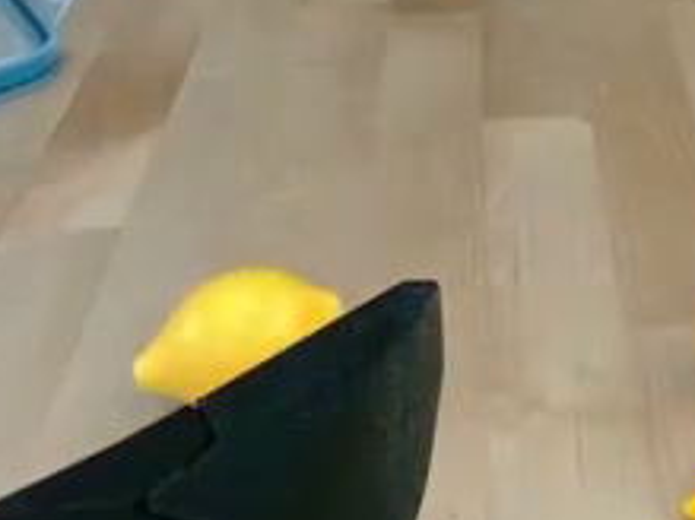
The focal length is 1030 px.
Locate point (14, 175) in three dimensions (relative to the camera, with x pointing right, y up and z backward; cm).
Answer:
(-13.2, 3.6, -46.4)

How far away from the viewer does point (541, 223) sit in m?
0.39

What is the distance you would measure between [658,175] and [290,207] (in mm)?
147

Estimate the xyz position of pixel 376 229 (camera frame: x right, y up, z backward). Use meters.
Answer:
(0.012, 0.012, -0.405)

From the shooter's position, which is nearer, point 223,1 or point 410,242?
point 410,242

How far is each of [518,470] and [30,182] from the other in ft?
0.82

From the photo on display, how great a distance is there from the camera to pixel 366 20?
527 millimetres

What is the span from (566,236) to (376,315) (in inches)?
11.64

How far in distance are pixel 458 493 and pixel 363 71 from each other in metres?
0.24

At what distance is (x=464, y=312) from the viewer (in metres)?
0.36

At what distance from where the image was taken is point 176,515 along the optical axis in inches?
2.64

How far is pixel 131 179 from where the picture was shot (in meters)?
0.45

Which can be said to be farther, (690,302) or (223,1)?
(223,1)

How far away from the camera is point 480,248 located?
1.271 feet

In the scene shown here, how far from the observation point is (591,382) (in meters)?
0.33

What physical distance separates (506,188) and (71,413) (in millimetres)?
173

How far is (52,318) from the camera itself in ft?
1.29

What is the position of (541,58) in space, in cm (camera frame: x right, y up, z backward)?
(9.1, 9.6, -48.0)

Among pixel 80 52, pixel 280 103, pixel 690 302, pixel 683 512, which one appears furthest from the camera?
pixel 80 52

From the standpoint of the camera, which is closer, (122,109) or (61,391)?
(61,391)

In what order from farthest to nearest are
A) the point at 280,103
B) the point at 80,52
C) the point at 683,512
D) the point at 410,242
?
the point at 80,52 > the point at 280,103 > the point at 410,242 > the point at 683,512

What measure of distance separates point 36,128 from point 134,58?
0.205 feet

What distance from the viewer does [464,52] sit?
494mm
